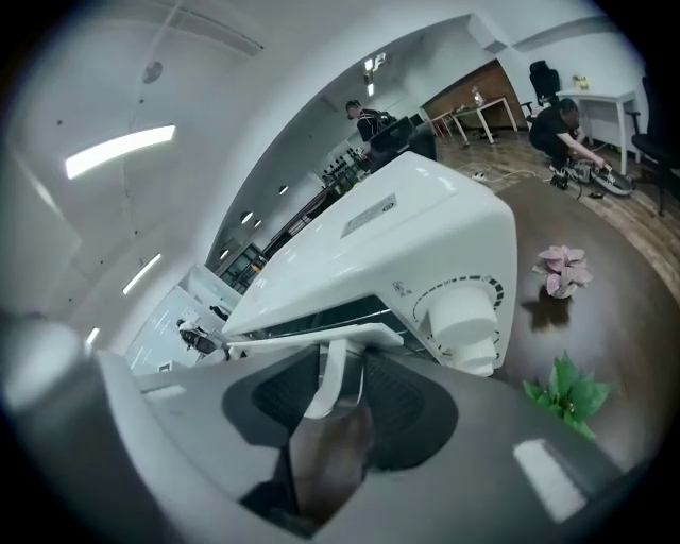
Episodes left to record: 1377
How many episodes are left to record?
There are 1377 episodes left to record.
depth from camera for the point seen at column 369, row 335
3.7 inches
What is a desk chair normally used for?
It is used for sitting on while working at a desk.
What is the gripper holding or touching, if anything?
The white appliance's door handle
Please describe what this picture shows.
A fisheye view from a gripper shows a white oven-like appliance with a dial on a brown table beside two small plants, with people and desks in the room behind.
